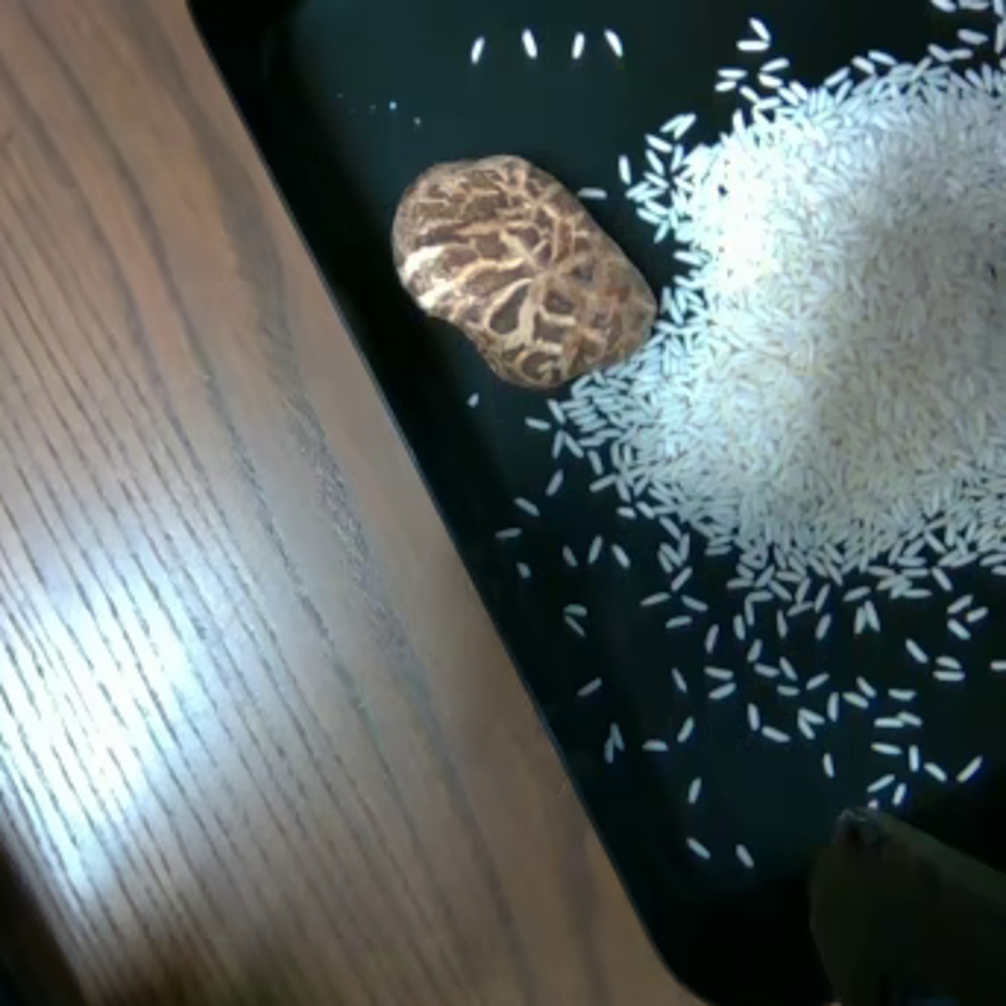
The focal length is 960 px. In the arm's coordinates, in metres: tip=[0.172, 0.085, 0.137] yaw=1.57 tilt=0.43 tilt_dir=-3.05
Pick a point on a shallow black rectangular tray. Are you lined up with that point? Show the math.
Shallow black rectangular tray: at (365, 98)
Spot straight below the gripper: (389, 640)
Offset right in the picture ≈ -0.006 m
Offset up in the picture ≈ 0.136 m
Picture right, in the arm's axes = (cos(yaw), sin(yaw)) = (cos(1.57), sin(1.57)) = (0.001, 1.000)
Picture up, in the arm's axes = (-sin(yaw), cos(yaw)) = (-1.000, 0.001)
Move = offset right · picture right + offset up · picture up = -0.006 · (0.001, 1.000) + 0.136 · (-1.000, 0.001) = (-0.136, -0.006) m
Target = tip + move = (0.172, 0.085) + (-0.136, -0.006) = (0.036, 0.079) m
Length of the move = √((-0.136)² + (-0.006)²) = 0.136 m
Lined up (within 0.02 m)? 0.136 ≥ 0.02, so no
